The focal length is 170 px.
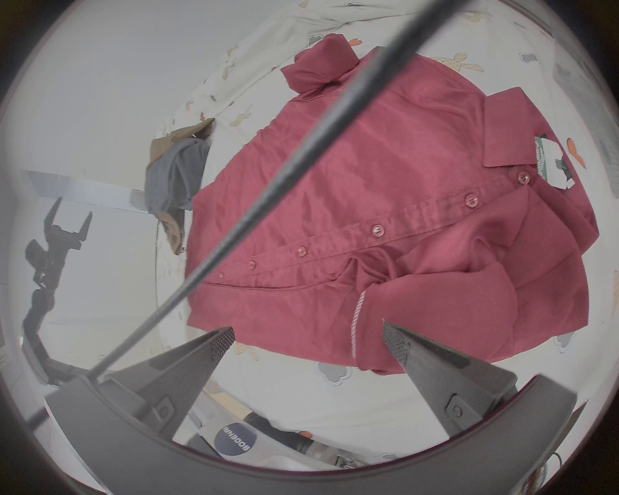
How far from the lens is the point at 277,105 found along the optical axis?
276 millimetres

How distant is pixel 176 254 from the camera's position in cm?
47.9

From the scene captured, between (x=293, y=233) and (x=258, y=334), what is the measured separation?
15.5 cm

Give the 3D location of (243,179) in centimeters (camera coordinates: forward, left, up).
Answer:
(28.8, 12.3, 12.9)

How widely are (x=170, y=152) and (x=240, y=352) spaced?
0.574 metres

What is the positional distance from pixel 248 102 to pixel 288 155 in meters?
0.323

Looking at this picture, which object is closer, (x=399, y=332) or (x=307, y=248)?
(x=399, y=332)

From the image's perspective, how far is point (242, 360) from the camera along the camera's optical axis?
0.864 ft

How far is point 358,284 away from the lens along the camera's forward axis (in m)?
0.152

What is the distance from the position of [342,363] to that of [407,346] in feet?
0.380

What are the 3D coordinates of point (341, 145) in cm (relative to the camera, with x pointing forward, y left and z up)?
(18.5, -4.0, 12.7)

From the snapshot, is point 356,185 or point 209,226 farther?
point 209,226

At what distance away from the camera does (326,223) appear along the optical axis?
0.186 meters

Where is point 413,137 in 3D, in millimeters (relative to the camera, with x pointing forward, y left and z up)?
(137, -110, 116)

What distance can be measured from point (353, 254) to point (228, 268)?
0.773 ft

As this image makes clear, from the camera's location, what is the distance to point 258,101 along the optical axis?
32.2 centimetres

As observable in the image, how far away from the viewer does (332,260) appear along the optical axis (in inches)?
6.99

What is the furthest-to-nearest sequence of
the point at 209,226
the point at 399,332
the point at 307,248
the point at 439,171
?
the point at 209,226, the point at 307,248, the point at 439,171, the point at 399,332

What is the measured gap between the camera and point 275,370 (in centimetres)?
22.0

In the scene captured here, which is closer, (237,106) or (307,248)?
(307,248)

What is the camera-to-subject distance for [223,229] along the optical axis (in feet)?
1.025

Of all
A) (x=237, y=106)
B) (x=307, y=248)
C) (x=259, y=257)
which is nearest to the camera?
(x=307, y=248)

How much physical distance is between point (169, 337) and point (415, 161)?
96.2cm
